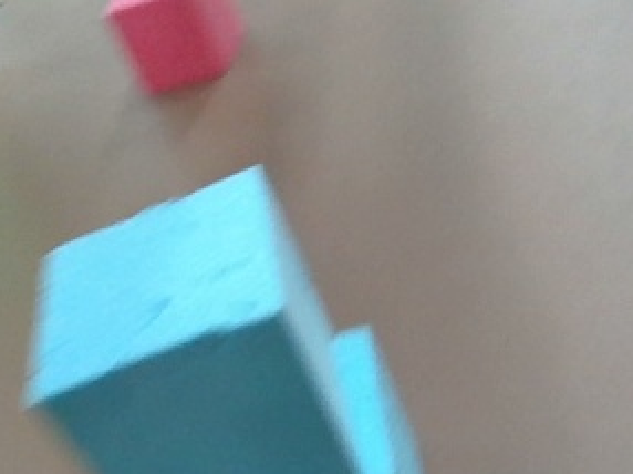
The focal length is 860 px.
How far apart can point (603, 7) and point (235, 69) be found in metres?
0.220

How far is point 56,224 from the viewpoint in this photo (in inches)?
19.07

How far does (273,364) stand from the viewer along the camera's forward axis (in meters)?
0.175

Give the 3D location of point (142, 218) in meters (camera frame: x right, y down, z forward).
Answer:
(-0.043, -0.004, 0.210)

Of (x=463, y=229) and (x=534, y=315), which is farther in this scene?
(x=463, y=229)

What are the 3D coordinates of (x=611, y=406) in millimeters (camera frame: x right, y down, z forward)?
(95, 55, 276)

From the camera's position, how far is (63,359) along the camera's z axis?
0.179 meters

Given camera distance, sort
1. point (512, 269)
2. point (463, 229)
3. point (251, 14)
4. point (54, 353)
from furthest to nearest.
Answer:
point (251, 14)
point (463, 229)
point (512, 269)
point (54, 353)

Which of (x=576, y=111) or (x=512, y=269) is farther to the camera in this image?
(x=576, y=111)

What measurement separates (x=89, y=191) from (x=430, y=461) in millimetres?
297

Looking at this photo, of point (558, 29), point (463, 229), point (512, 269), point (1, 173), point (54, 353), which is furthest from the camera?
point (1, 173)

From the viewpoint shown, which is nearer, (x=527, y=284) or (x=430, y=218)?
(x=527, y=284)

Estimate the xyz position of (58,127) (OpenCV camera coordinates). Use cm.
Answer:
(-17.4, -7.3, 58.4)

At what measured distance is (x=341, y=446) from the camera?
19.4cm

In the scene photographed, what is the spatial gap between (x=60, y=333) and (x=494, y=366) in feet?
0.555

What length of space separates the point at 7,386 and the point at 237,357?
250mm

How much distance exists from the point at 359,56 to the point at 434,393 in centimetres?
26.8

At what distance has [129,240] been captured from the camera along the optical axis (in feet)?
0.671

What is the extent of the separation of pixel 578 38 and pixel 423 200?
0.132 m

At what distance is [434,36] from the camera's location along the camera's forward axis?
1.661 ft

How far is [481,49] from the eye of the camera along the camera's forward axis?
0.477m

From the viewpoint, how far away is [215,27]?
1.829ft

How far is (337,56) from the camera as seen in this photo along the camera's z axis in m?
0.528
